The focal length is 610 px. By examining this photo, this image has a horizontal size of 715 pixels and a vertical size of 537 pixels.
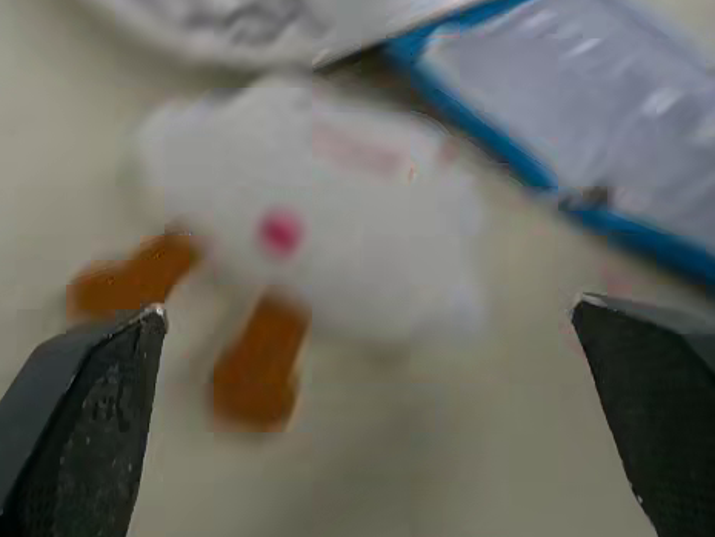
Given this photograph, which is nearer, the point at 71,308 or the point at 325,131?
the point at 71,308

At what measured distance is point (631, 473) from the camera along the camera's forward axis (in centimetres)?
8.9

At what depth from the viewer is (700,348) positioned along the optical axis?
73 mm

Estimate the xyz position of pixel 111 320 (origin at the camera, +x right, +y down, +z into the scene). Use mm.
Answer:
(-36, 8, 86)

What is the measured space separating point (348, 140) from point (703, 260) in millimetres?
108

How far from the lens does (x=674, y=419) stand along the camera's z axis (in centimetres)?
7.6

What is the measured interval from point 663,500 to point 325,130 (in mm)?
110

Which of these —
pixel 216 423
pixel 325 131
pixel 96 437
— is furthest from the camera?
pixel 325 131

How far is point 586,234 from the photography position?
18.6 centimetres

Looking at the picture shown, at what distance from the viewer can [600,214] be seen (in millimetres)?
189

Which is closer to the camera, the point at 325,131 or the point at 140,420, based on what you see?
the point at 140,420

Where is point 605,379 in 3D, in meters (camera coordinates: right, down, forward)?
(0.038, 0.017, 0.096)

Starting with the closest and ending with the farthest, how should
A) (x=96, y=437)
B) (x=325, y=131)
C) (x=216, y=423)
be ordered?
(x=96, y=437), (x=216, y=423), (x=325, y=131)

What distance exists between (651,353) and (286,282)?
0.069m

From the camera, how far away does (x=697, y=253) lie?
17.8 centimetres

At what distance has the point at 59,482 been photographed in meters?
0.059

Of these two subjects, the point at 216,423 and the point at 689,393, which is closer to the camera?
the point at 689,393

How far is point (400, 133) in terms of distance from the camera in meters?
0.166

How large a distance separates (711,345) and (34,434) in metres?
0.076

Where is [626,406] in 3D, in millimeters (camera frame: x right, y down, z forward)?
(38, 20, 89)

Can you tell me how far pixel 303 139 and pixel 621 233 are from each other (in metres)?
0.101

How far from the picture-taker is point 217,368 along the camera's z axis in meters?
0.118
